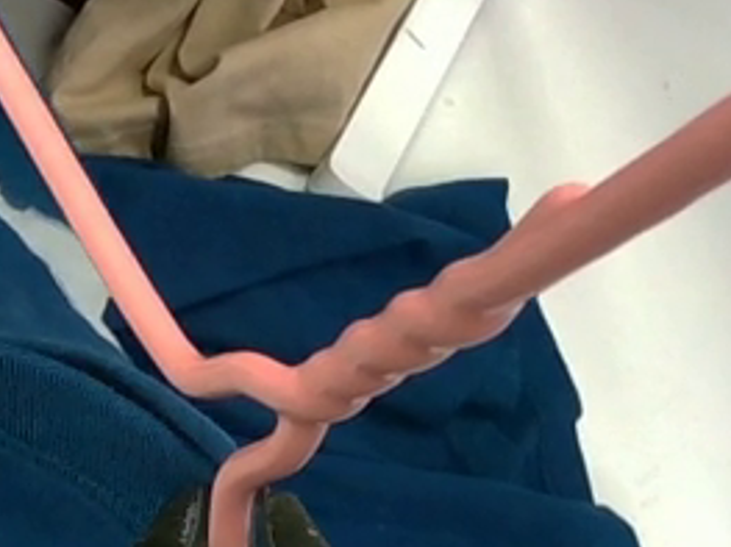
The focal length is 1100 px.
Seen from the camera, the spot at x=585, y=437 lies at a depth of 530mm.
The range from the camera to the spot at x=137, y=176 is 440mm.
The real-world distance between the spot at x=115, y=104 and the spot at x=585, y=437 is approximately 266mm.
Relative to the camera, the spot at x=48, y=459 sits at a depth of 163mm.
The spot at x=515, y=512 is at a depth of 476mm.
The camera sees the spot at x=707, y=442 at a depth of 559mm.
